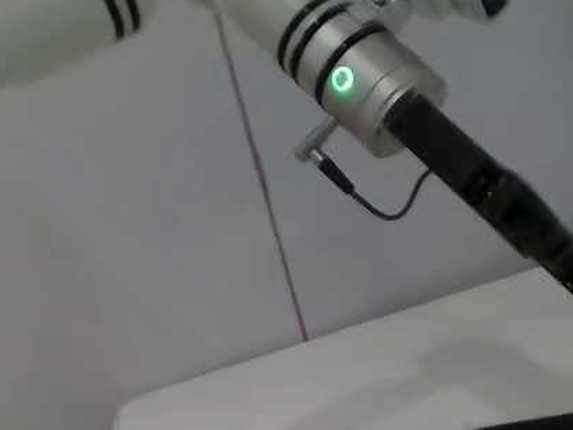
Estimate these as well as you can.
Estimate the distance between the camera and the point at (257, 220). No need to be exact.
The camera is 844 millimeters from the point at (257, 220).
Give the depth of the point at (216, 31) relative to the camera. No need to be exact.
Estimated at 795 millimeters.
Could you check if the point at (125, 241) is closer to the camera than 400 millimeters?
nope
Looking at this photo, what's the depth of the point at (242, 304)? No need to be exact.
Roughly 857 millimeters.
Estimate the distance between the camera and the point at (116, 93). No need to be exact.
The point at (116, 93) sits about 789 millimeters away.
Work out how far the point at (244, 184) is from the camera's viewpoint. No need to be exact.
Estimated at 834 millimeters.
